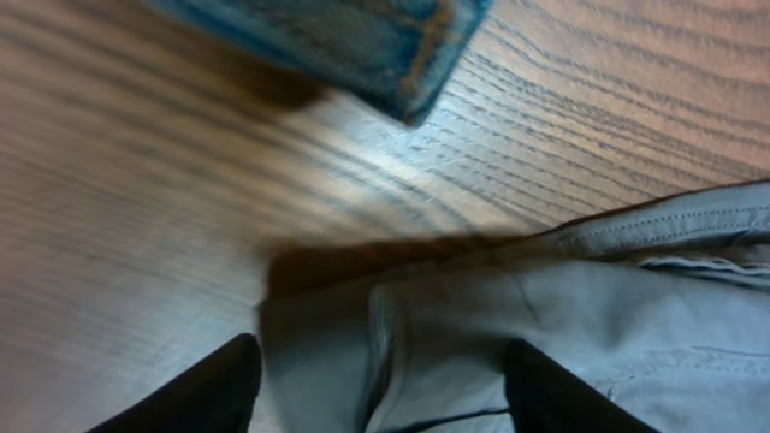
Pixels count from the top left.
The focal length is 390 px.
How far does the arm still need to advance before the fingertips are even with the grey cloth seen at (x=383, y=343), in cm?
0.7
